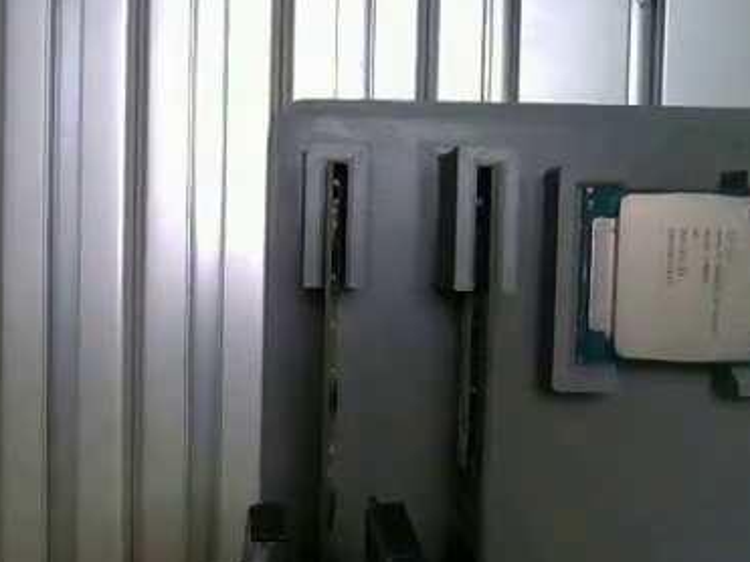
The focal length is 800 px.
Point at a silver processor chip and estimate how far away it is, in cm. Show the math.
Pixel: (692, 273)
Edges: (687, 193), (687, 360)
Apparent size = 360 - 193 = 167 px
Physical size ≈ 4.2 cm
Depth = focal length × physical size / apparent size = 800 × 4.2 / 167 = 20.1 cm
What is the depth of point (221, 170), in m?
0.22
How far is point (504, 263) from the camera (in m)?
0.19
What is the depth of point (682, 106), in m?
0.22
